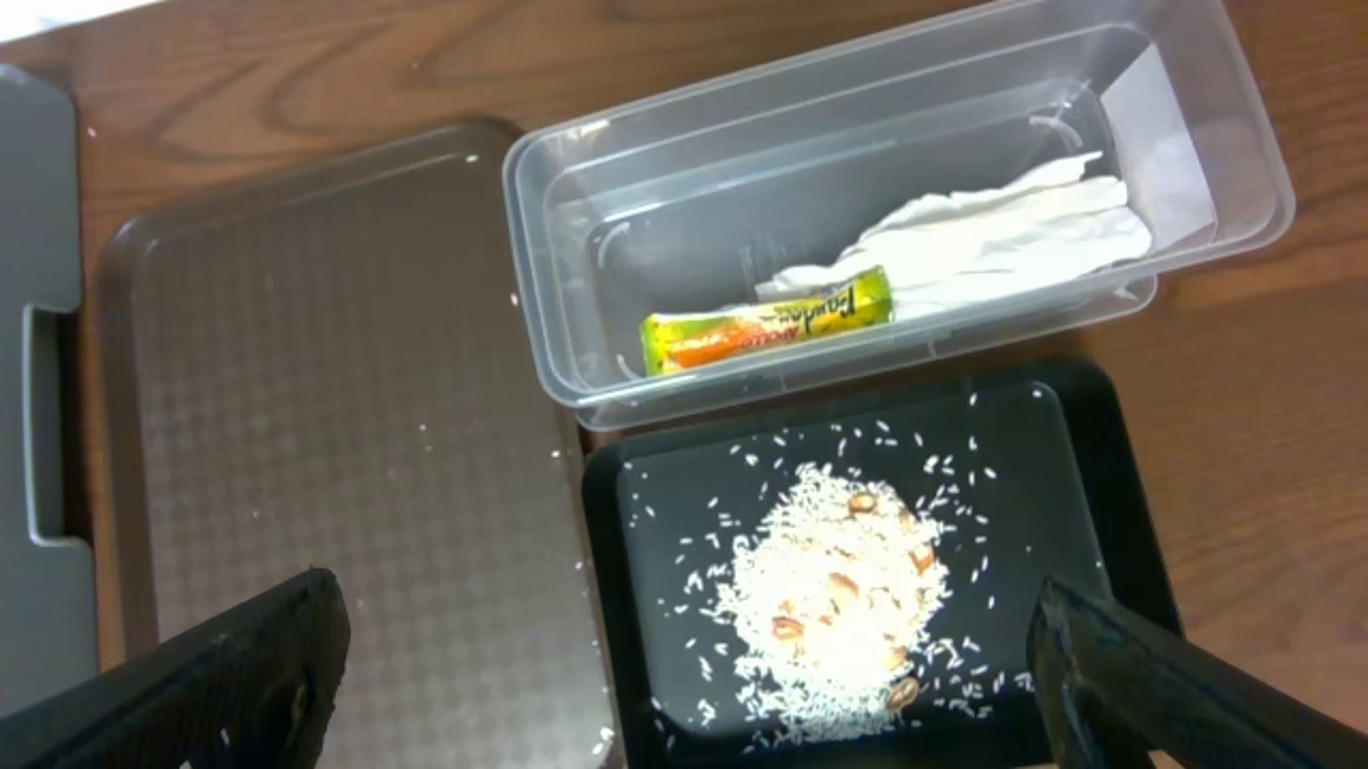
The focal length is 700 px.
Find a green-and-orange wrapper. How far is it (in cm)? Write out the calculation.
Position in the image: (687, 340)
Endpoints: (643, 347), (890, 295)
Size in pixels = √((890 − 643)² + (347 − 295)²) = 252 px
Physical size ≈ 13.3 cm
Distance from the camera = focal length × physical size ÷ size in pixels = 700 × 13.3 ÷ 252 = 36.9 cm
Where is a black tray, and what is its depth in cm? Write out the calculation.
Position in the image: (1061, 503)
Endpoints: (607, 638), (1155, 542)
Size in pixels = √((1155 − 607)² + (638 − 542)²) = 556 px
Physical size ≈ 28.3 cm
Distance from the camera = focal length × physical size ÷ size in pixels = 700 × 28.3 ÷ 556 = 35.6 cm
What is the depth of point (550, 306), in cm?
32.9
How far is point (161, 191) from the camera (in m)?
0.46
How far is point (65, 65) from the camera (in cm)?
48.8
